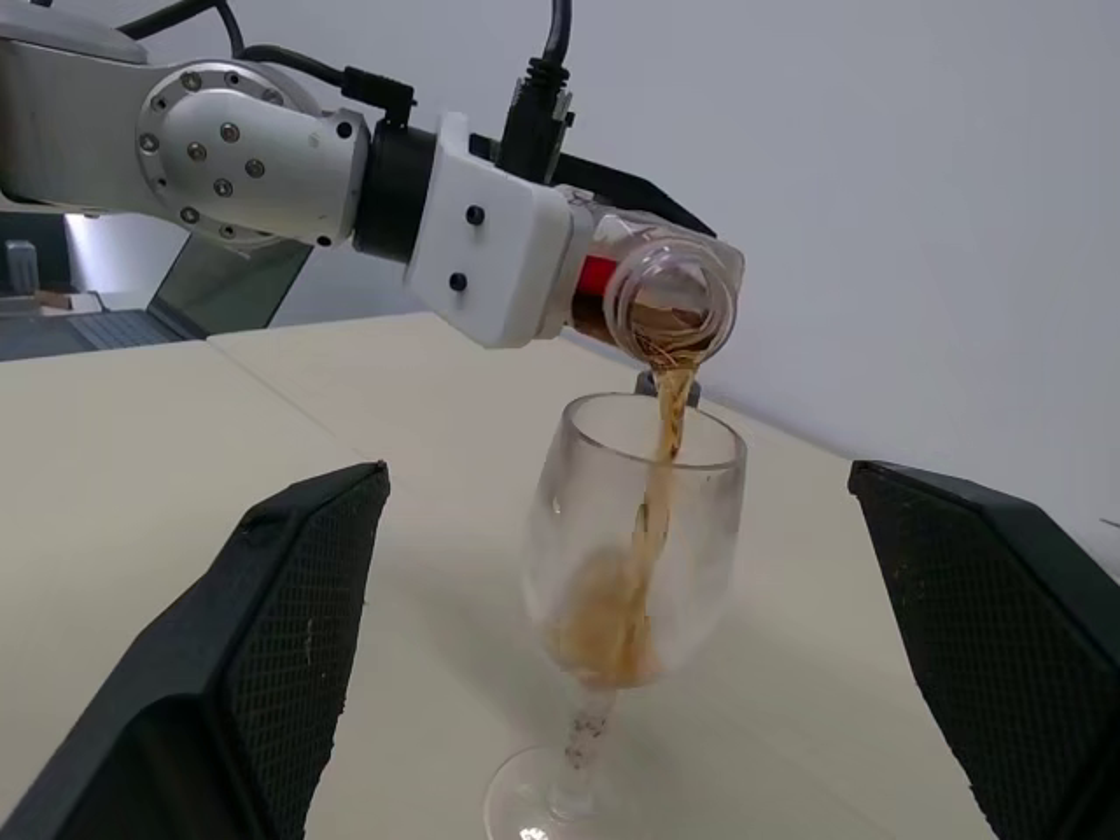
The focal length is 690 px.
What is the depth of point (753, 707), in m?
0.330
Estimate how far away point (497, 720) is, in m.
0.303
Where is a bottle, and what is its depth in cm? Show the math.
Position in the image: (658, 284)
Edges: (582, 265), (732, 324)
Span in the image = sqrt((732 - 582)**2 + (324 - 265)**2) = 161 px
Physical span ~ 4.6 cm
Distance = focal length * physical span / span in the image = 690 * 4.6 / 161 = 19.7 cm
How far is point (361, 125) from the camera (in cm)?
20.9
